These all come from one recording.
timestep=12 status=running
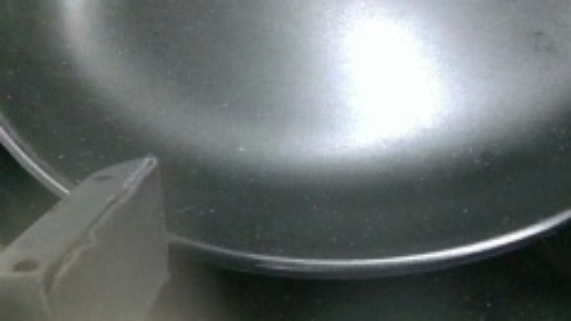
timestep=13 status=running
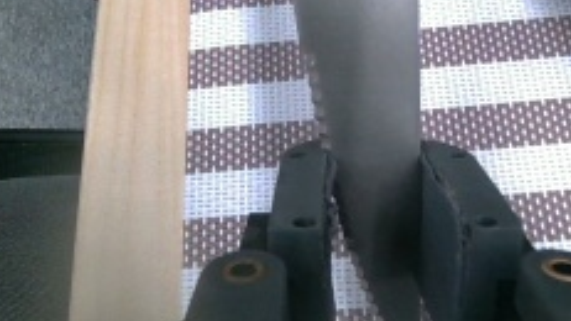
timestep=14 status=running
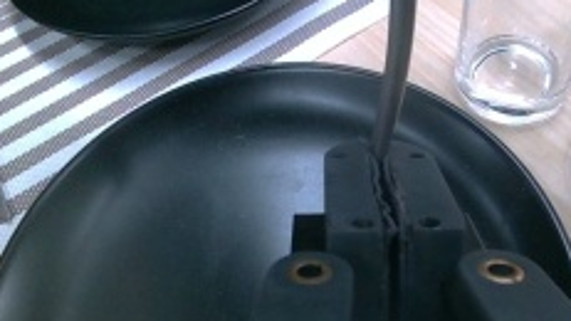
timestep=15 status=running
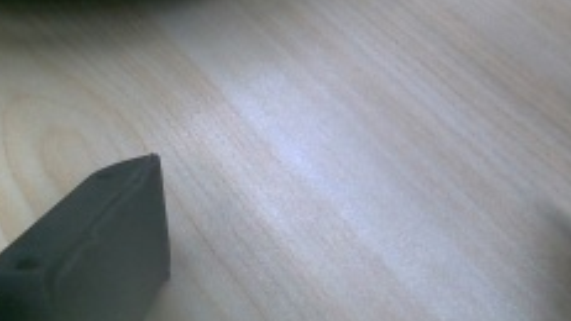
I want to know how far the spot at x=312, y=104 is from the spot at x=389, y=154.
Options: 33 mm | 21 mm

21 mm

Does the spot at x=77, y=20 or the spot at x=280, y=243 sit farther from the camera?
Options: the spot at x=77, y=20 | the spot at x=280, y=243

the spot at x=77, y=20

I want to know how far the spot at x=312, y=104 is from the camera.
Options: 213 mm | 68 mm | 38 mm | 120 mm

120 mm

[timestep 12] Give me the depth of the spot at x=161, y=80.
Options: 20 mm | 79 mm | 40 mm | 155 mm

155 mm

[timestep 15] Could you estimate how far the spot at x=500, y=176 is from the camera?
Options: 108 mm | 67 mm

108 mm

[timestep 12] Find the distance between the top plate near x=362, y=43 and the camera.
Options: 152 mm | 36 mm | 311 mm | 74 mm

152 mm

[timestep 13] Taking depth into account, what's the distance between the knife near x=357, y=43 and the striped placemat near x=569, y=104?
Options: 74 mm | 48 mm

74 mm

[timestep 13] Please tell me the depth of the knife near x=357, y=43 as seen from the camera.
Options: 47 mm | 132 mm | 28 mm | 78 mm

78 mm

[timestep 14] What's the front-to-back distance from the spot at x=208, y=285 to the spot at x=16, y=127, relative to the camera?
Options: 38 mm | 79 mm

79 mm

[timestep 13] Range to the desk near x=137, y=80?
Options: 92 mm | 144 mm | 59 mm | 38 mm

144 mm

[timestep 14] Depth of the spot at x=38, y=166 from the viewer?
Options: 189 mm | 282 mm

282 mm

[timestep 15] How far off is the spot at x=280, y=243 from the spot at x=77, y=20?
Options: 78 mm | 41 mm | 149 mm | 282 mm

78 mm

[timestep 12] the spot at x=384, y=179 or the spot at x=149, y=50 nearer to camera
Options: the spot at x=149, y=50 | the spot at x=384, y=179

the spot at x=384, y=179

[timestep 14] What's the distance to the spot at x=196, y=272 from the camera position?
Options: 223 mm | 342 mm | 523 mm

223 mm

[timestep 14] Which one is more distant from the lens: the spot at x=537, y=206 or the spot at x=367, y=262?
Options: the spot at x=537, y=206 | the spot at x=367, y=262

the spot at x=537, y=206

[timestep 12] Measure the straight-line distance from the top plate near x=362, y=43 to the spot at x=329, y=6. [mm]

20 mm

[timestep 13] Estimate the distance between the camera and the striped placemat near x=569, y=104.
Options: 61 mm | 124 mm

124 mm

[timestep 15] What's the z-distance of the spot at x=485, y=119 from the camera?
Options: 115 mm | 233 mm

115 mm

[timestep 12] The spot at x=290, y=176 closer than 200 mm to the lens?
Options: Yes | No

Yes

